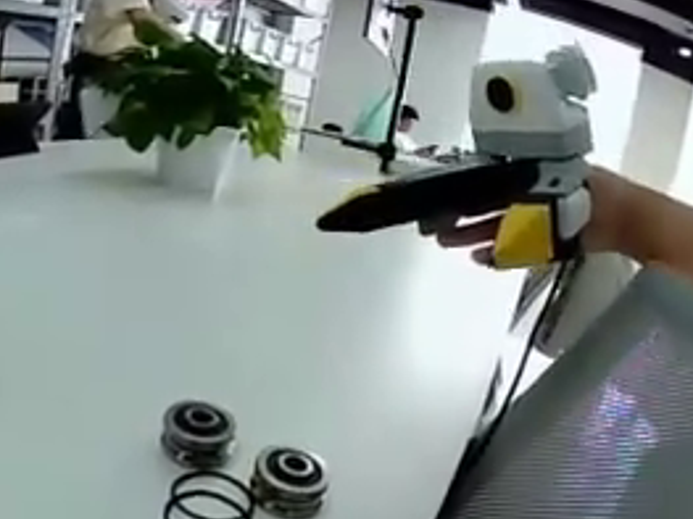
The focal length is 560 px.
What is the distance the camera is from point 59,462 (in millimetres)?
244

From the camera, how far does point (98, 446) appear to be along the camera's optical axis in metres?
0.267

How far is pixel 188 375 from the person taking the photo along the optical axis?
1.208ft

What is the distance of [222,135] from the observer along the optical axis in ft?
3.153

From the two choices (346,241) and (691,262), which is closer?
(691,262)

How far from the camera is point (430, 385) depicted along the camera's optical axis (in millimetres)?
460

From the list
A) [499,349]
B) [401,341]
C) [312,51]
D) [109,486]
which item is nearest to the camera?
[109,486]

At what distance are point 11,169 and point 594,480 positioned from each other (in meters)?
0.997

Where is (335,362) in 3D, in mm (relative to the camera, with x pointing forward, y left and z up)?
(451, 8, -84)

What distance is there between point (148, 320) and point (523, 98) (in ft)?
1.080

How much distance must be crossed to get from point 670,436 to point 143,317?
0.390 meters

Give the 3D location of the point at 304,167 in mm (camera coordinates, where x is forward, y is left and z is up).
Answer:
(1717, 124, 287)

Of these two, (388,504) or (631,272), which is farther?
(631,272)

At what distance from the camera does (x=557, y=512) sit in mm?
253

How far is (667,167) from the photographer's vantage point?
5.027 m

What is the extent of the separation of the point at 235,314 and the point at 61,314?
155 millimetres

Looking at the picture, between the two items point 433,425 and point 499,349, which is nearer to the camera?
point 433,425

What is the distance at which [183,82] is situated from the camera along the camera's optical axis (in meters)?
0.896

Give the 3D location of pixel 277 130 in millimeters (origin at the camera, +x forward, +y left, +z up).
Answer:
(984, 116, 235)

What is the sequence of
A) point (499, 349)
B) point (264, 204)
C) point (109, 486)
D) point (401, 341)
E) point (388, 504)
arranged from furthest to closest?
point (264, 204) > point (499, 349) > point (401, 341) > point (388, 504) > point (109, 486)

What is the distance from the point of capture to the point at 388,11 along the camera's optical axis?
2259 millimetres

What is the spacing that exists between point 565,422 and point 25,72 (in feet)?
10.421

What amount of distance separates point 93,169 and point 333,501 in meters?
0.910
